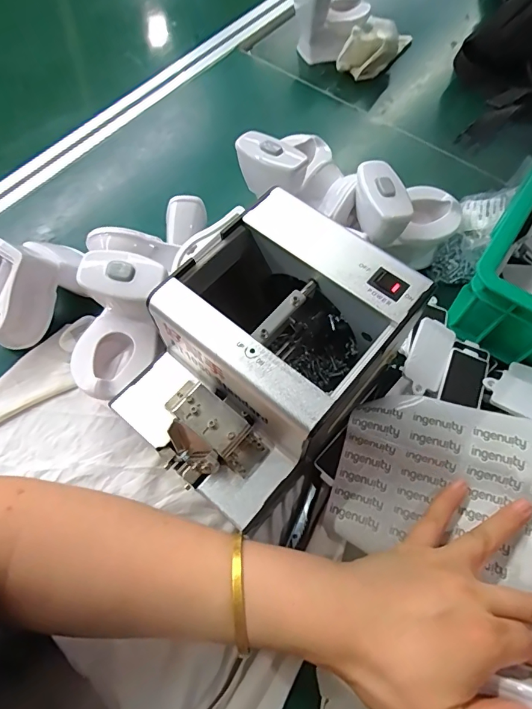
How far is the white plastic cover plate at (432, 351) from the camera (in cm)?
35.2
